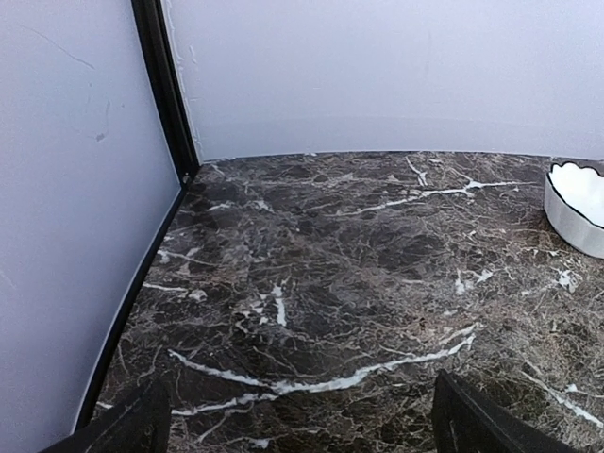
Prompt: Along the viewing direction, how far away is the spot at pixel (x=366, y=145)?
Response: ~45.6 cm

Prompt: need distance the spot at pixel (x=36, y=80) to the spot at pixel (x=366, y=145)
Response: ~41.6 cm

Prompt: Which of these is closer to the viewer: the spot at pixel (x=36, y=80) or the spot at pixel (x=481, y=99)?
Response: the spot at pixel (x=36, y=80)

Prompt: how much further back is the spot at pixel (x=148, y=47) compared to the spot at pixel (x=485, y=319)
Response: ~14.0 cm

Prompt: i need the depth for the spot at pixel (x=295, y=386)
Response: ~19.5 cm

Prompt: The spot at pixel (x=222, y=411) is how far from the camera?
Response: ~18.4 cm

